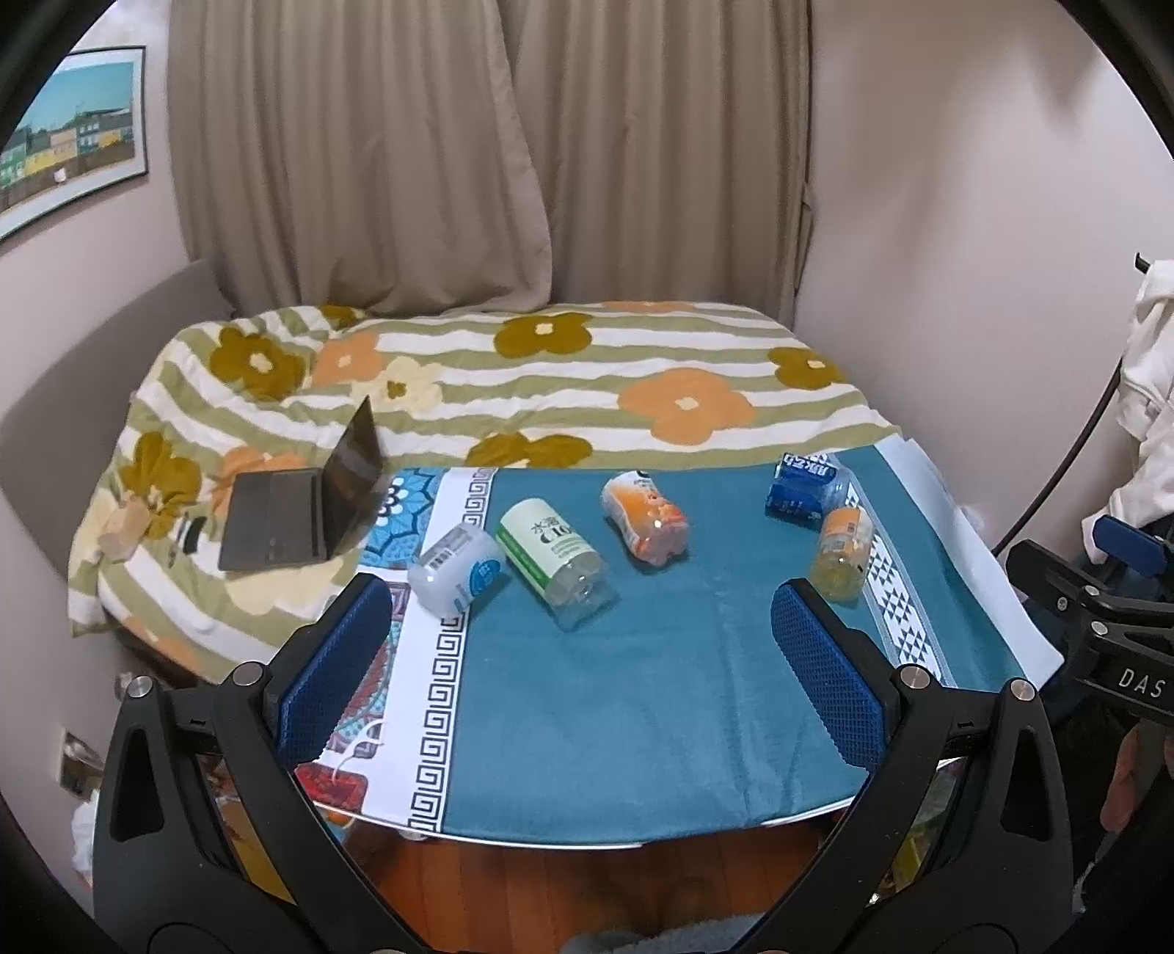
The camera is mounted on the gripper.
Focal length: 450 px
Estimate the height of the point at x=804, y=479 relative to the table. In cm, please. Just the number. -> 5.7
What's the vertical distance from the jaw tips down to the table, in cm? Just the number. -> 24.7
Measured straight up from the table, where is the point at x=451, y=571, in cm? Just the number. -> 5.4
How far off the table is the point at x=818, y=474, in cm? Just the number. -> 6.1
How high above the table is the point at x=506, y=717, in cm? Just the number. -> 0.0
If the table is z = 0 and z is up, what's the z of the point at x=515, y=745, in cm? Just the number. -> 0.0
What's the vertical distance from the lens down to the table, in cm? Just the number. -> 35.6
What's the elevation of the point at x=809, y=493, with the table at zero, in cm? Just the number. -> 4.7
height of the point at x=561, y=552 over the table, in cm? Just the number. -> 6.0
